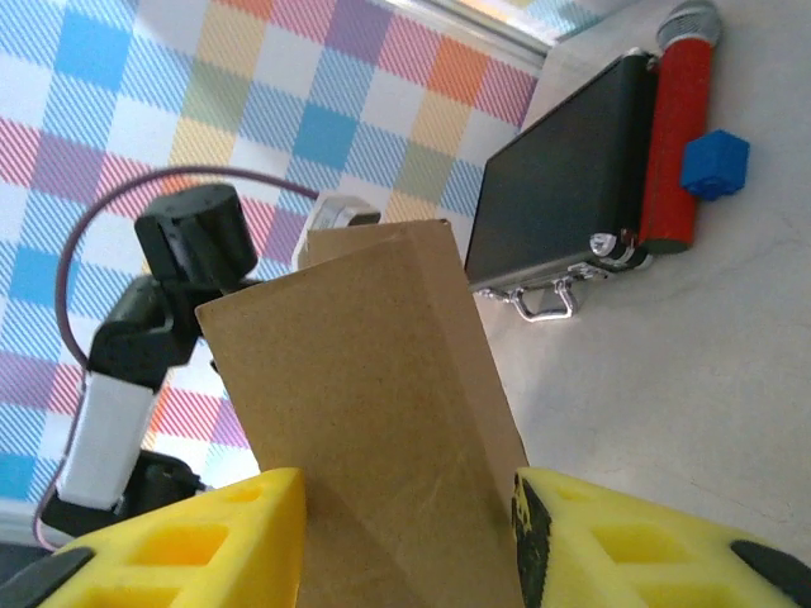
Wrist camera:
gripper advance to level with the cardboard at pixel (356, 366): 0.9 centimeters.
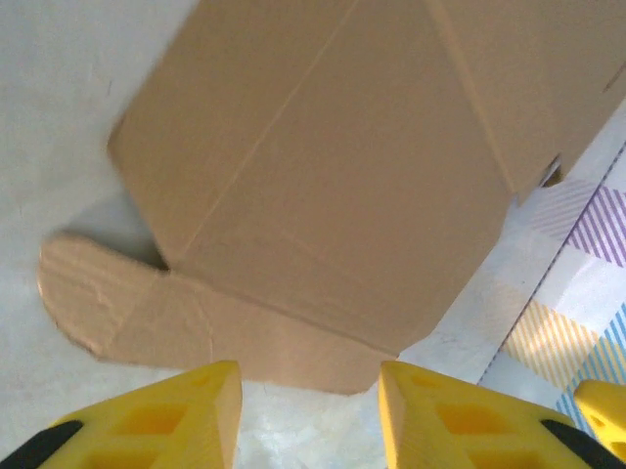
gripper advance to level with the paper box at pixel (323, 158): 8.6 centimeters.
